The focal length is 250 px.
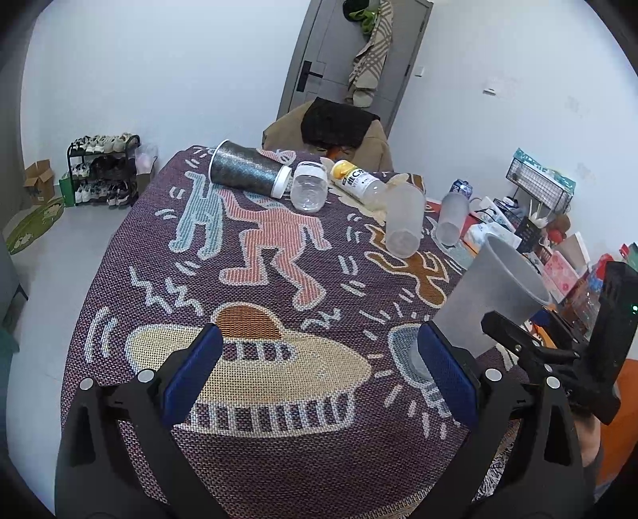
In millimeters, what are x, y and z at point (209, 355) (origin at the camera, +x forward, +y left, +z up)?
(96, 49, -44)

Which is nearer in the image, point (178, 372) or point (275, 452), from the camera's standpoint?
point (178, 372)

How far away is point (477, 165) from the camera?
40.33 inches

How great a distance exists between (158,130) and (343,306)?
184.3 centimetres

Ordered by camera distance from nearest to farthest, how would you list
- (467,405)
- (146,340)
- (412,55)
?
(467,405) < (146,340) < (412,55)

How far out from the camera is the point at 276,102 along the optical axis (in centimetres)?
145.5

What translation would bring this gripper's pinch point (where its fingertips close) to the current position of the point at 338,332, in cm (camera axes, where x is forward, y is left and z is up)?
(11.7, -2.0, -4.6)

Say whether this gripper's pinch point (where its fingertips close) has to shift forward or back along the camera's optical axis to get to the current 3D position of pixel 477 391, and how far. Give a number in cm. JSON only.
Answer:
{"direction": "back", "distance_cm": 7.4}

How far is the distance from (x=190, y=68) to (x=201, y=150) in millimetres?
1343

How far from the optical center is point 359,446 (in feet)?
0.52

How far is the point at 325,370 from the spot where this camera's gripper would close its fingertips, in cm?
11.0

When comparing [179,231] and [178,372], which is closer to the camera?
[178,372]

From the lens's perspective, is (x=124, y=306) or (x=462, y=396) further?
(x=124, y=306)

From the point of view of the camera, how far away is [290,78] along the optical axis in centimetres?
134.7

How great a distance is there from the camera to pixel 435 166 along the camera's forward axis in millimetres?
1328

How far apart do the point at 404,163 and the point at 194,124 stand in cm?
153.8

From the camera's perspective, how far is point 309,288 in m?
0.29

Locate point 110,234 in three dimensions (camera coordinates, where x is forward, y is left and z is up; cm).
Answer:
(115.2, 134.3, 13.6)

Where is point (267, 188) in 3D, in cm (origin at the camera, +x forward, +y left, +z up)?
(40.7, 8.9, 11.6)

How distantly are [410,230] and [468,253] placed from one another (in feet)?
0.76

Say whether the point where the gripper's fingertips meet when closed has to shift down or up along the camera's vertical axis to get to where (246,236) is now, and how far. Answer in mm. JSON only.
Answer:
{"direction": "up", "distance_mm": 62}

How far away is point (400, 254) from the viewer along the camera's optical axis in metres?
0.39

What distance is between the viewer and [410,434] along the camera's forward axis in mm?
174

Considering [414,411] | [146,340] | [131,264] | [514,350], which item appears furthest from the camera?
[131,264]

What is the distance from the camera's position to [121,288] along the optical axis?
0.621 ft

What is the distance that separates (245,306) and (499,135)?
4.310ft

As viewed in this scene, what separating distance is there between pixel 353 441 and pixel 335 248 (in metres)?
0.26
